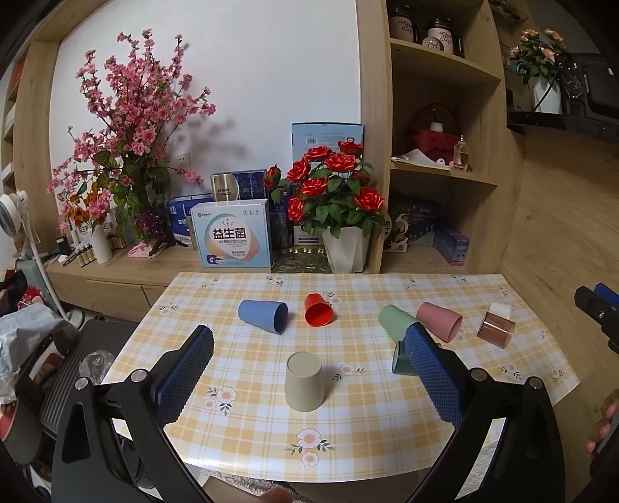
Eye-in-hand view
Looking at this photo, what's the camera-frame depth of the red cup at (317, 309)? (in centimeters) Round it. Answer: 58
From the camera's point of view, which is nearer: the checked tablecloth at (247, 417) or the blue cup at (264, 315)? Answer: checked tablecloth
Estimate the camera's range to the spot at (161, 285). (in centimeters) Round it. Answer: 78
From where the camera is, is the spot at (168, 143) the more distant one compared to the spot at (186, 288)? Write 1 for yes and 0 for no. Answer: 1
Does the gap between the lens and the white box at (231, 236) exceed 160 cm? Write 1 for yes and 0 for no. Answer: 0
